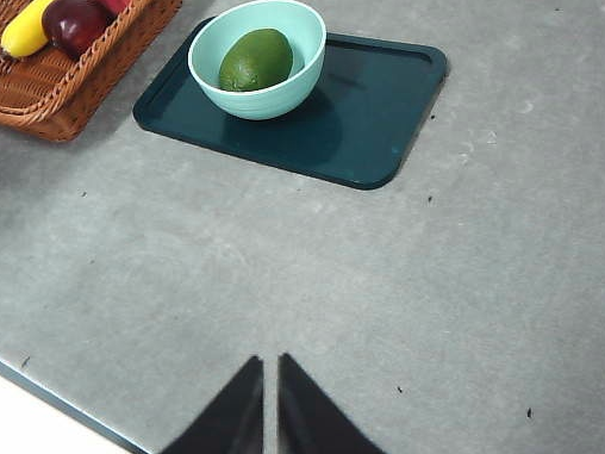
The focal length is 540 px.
**I'm about to grab the bowl at 272,101. How wide is it? A rough figure will do. Answer in a sentence.**
That'd be about 11 centimetres.

